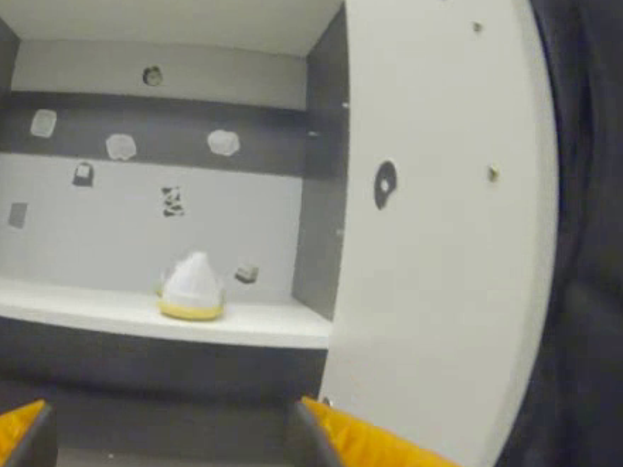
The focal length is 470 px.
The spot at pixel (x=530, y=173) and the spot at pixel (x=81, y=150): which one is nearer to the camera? The spot at pixel (x=530, y=173)
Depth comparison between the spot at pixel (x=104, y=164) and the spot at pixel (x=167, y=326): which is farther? The spot at pixel (x=104, y=164)
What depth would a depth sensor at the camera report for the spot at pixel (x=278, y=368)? Approximately 66.1 cm
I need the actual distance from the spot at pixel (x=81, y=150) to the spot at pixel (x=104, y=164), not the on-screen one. Approximately 4.5 cm
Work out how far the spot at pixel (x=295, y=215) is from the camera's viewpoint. Approximately 71.5 cm
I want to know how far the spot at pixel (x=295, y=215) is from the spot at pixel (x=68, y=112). Approximately 40.6 cm
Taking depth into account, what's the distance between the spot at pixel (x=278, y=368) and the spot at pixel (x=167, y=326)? Approximately 32.2 cm
